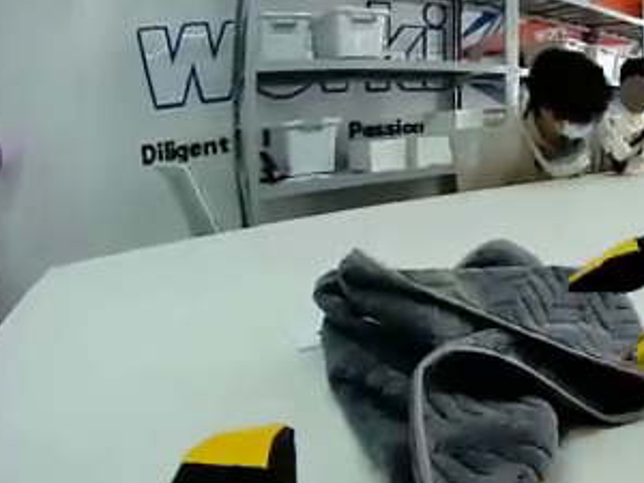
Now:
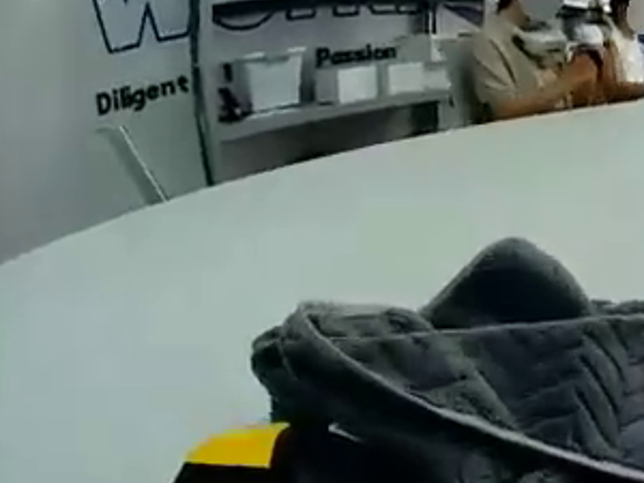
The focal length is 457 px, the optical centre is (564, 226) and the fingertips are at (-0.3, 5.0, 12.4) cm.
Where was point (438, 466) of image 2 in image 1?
[426, 322]
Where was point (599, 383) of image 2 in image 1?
[537, 295]
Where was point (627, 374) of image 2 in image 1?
[559, 294]
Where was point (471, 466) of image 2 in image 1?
[447, 323]
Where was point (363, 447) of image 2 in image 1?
[382, 327]
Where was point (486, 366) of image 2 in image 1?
[466, 284]
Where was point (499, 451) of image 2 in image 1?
[466, 317]
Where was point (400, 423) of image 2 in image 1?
[406, 301]
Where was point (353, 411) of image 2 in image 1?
[378, 300]
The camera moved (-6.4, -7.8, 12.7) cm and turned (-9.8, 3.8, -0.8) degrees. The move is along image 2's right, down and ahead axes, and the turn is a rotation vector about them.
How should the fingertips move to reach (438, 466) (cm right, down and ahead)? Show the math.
Same point in image 1: (426, 322)
Lens distortion: too large to triangulate
Depth by eye ≈ 16.3 cm
Right of the camera ≈ -5.1 cm
Down from the camera ≈ 9.8 cm
From the fingertips = (right, down, depth) - fingertips = (-5.1, 9.8, 16.3) - (-0.3, 5.0, 12.4) = (-4.8, 4.8, 3.9) cm
Between the fingers? no
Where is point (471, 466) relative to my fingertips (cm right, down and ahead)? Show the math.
Same point in image 1: (447, 323)
Lens distortion: too large to triangulate
Depth by eye ≈ 16.4 cm
Right of the camera ≈ -3.8 cm
Down from the camera ≈ 9.7 cm
From the fingertips = (right, down, depth) - fingertips = (-3.8, 9.7, 16.4) - (-0.3, 5.0, 12.4) = (-3.5, 4.7, 4.0) cm
Between the fingers? no
